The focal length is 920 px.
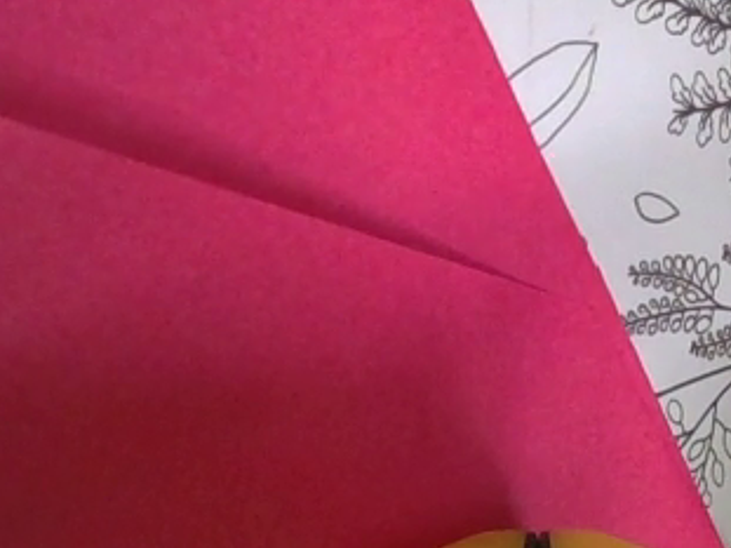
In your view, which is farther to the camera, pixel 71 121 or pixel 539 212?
pixel 539 212

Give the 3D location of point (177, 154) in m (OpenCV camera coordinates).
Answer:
(-0.014, -0.010, 0.075)

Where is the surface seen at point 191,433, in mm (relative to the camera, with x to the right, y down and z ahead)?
(-14, 13, 78)

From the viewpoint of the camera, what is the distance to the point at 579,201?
9.9cm

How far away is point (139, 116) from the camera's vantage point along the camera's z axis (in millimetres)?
73

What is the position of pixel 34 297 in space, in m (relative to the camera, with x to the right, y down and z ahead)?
(-0.024, 0.002, 0.071)

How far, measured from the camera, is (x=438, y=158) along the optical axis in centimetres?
8.6

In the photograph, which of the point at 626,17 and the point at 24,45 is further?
the point at 626,17

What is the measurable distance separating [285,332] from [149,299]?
12 mm

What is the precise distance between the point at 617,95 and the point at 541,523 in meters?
0.048

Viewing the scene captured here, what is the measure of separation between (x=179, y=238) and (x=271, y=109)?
0.043ft

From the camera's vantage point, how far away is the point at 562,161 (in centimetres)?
9.7

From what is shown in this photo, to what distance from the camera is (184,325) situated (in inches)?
3.01

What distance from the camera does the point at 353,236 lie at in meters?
0.083

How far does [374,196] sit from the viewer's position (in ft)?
0.274

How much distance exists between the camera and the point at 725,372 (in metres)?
0.110

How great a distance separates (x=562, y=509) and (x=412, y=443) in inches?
0.83

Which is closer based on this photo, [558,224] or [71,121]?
[71,121]

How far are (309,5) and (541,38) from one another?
28 millimetres

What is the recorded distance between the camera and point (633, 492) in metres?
0.101
